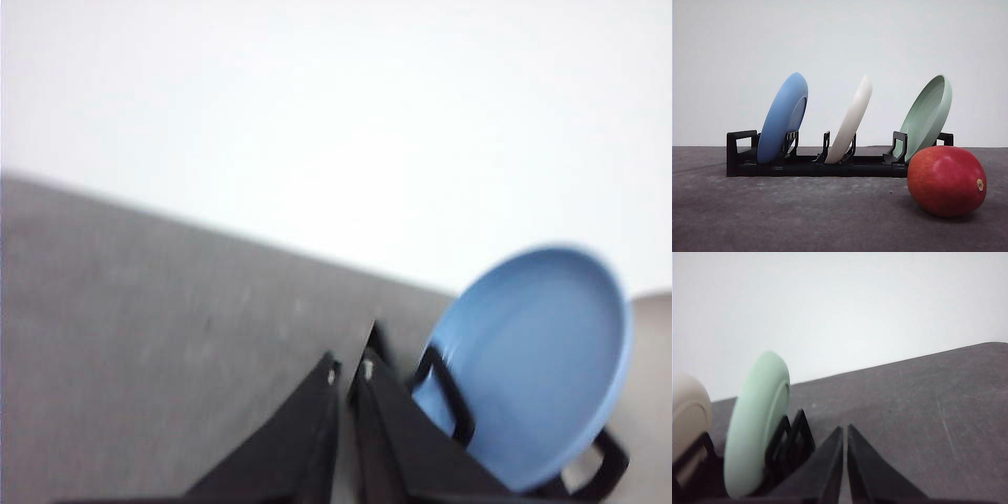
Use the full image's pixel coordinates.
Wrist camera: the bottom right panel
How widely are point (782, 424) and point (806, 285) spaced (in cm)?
44.7

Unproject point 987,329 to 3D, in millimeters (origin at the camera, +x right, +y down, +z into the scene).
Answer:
(418, -140, 697)

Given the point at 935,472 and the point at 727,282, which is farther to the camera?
the point at 727,282

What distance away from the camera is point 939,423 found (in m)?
0.400

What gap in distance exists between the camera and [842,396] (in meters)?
0.591

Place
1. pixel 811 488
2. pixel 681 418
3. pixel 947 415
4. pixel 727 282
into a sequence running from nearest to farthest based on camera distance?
pixel 811 488, pixel 681 418, pixel 947 415, pixel 727 282

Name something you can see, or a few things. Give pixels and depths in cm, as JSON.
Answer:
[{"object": "pale green plate", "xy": [756, 425], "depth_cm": 25.9}]

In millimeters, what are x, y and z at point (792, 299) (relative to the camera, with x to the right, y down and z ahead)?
(-145, -220, 668)

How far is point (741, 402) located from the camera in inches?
9.94

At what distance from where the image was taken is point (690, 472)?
0.369m

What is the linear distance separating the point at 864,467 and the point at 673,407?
33.0 cm

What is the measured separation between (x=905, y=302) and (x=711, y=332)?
1.864ft

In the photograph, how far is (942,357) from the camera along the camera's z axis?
0.674 m

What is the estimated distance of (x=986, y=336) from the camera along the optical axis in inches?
27.73

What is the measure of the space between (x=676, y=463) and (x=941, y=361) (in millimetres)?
615

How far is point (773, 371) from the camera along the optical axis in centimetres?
29.3

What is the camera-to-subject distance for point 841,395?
23.42 inches

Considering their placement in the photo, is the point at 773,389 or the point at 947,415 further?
the point at 947,415
